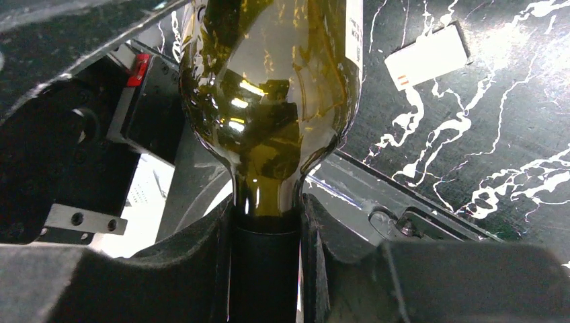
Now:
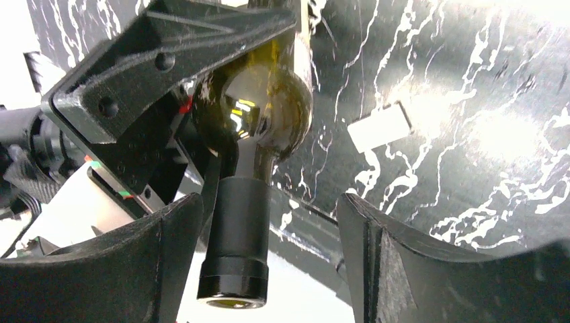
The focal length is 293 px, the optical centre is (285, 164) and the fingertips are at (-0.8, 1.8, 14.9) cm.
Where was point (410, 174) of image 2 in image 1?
[462, 117]
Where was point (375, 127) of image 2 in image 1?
[421, 57]
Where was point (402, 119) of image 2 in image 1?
[458, 45]
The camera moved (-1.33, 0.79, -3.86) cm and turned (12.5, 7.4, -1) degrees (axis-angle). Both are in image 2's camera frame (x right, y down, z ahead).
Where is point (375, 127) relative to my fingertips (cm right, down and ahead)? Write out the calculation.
In image 1: (421, 57)
Lens distortion: small
Without the rotation = (421, 57) rotated by (-12.5, -7.4, 1) degrees = (373, 130)
Parallax in y = 130 - 127 = 3 px, too small to triangulate
Depth by eye ≈ 30.3 cm
Right of the camera = (x - centre x) × depth / focal length = (375 - 285) × 30.3 / 293 = 9.3 cm
Down from the camera = (y - centre y) × depth / focal length = (127 - 164) × 30.3 / 293 = -3.8 cm
From the fingertips = (right, down, depth) - fingertips = (9.3, -3.8, 30.3) - (-0.8, 1.8, 14.9) = (10.1, -5.6, 15.4) cm
Between the fingers? no
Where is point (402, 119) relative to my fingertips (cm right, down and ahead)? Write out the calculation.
In image 1: (458, 45)
Lens distortion: small
Without the rotation = (458, 45) rotated by (-12.5, -7.4, 1) degrees = (403, 122)
Parallax in y = 122 - 119 = 3 px, too small to triangulate
Depth by eye ≈ 28.8 cm
Right of the camera = (x - centre x) × depth / focal length = (402 - 285) × 28.8 / 293 = 11.5 cm
Down from the camera = (y - centre y) × depth / focal length = (119 - 164) × 28.8 / 293 = -4.4 cm
From the fingertips = (right, down, depth) - fingertips = (11.5, -4.4, 28.8) - (-0.8, 1.8, 14.9) = (12.3, -6.2, 13.9) cm
Between the fingers? no
